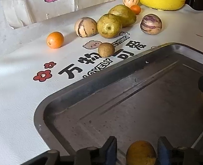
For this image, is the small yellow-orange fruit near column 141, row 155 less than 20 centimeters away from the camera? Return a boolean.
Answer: True
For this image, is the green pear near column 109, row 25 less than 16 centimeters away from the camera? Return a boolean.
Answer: False
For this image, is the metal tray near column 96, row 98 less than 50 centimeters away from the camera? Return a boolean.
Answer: True
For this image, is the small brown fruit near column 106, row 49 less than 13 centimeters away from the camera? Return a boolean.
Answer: False
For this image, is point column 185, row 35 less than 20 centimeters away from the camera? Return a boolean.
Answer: False
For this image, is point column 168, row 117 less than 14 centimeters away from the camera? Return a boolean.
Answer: False
